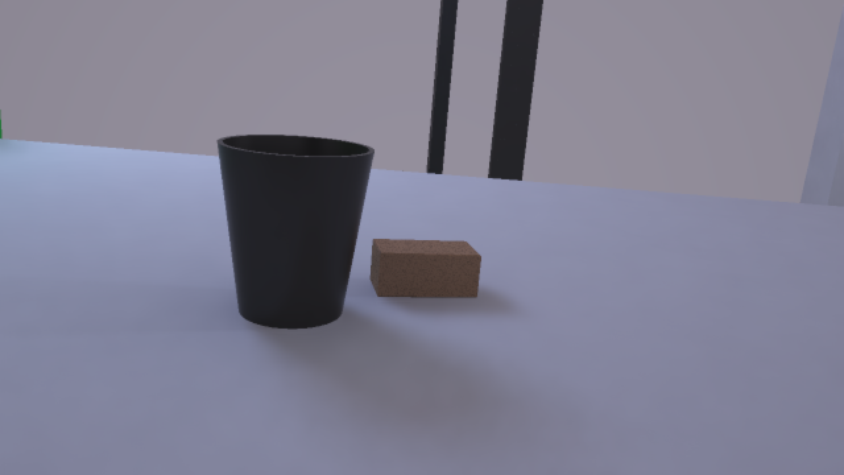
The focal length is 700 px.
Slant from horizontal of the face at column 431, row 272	90 degrees
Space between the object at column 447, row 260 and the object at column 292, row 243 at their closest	0.03 m
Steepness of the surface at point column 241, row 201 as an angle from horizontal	82 degrees
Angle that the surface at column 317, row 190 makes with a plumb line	8 degrees
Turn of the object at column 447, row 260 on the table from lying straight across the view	12 degrees
